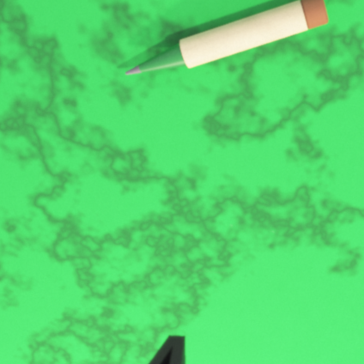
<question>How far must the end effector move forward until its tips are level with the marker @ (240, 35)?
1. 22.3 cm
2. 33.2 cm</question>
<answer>1</answer>
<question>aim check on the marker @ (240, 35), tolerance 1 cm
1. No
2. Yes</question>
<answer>1</answer>
